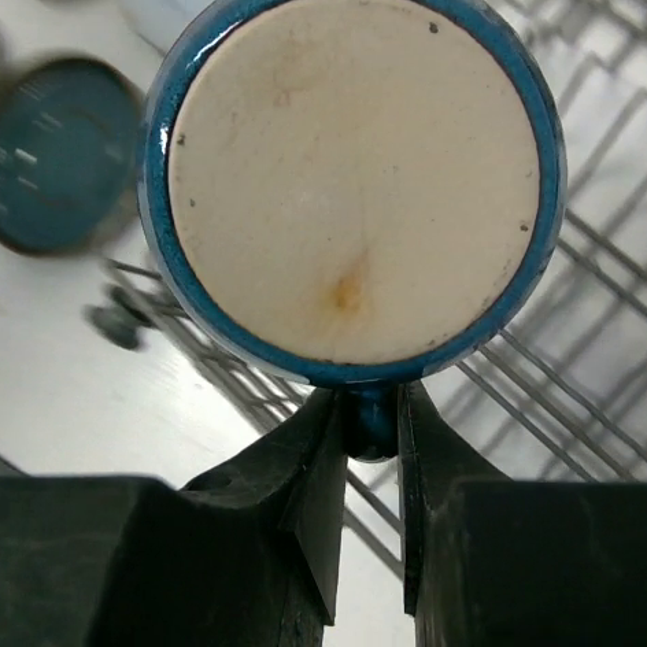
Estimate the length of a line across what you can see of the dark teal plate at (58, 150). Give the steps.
Real size ≈ 13.4 cm
Edge pixels: (46, 253), (65, 59)
Size in pixels = √((65 − 46)² + (253 − 59)²) = 195 px
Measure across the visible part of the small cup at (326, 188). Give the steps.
Real size ≈ 7.7 cm
Edge pixels: (139, 188), (564, 188)
Size in pixels = 564 − 139 = 425 px
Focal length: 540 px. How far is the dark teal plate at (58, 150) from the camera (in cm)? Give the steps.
Distance from the camera = focal length × real size / size in pixels = 540 × 13.4 / 195 = 37.1 cm
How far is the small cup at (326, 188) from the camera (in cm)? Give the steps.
Distance from the camera = focal length × real size / size in pixels = 540 × 7.7 / 425 = 9.8 cm
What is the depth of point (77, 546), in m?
0.03
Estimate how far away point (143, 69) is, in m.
0.36
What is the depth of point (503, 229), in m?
0.10
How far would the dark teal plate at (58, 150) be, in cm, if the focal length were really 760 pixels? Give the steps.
Distance from the camera = focal length × real size / size in pixels = 760 × 13.4 / 195 = 52.2 cm
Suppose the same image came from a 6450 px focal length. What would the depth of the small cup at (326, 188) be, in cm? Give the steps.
Distance from the camera = focal length × real size / size in pixels = 6450 × 7.7 / 425 = 116.9 cm
